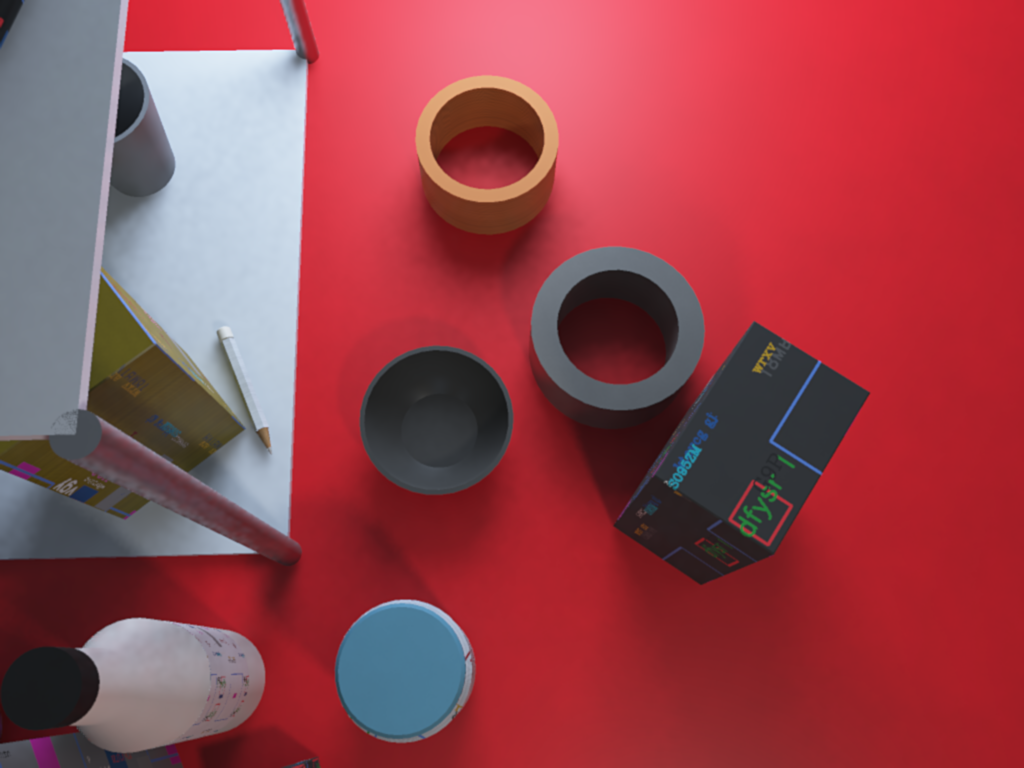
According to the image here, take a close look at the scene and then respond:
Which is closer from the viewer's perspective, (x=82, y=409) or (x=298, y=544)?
(x=82, y=409)

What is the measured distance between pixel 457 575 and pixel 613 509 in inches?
4.22

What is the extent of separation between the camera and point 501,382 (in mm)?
601

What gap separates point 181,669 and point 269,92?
422 millimetres

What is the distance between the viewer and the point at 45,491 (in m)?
0.607

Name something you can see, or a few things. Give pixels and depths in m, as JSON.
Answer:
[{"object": "bottle", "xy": [138, 685], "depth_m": 0.413}, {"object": "bowl", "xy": [436, 420], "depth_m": 0.625}]

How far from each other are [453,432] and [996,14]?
0.518 m

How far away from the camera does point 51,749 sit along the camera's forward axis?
0.423 m

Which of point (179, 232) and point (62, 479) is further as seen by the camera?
point (179, 232)

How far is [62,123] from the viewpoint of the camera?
33.0 cm

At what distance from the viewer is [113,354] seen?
1.493 ft

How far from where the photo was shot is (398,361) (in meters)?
0.605

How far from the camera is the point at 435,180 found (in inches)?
24.62

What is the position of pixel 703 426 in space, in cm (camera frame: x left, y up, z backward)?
(-9.1, -2.0, -45.8)

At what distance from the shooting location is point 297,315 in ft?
2.120

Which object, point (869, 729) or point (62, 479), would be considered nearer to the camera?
point (62, 479)

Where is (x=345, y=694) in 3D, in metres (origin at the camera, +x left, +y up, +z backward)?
(0.082, -0.154, -0.476)

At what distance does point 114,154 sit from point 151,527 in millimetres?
233
